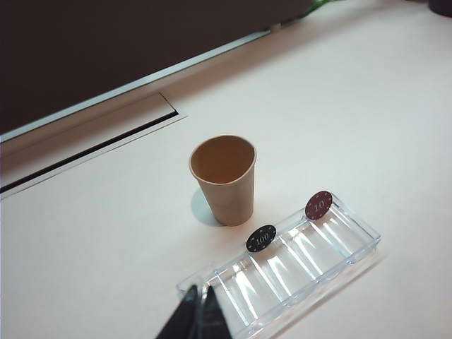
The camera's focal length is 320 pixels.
> For the quickest grab of the red chip at (319,204), should the gripper parked at the right or left edge of the picture be used? Answer in JSON.
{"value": "right"}
> If I want to set a napkin beside the tan paper cup on the side facing the red chip at (319,204), which side of the tan paper cup is that in the image, right or left? Answer in JSON.
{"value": "right"}
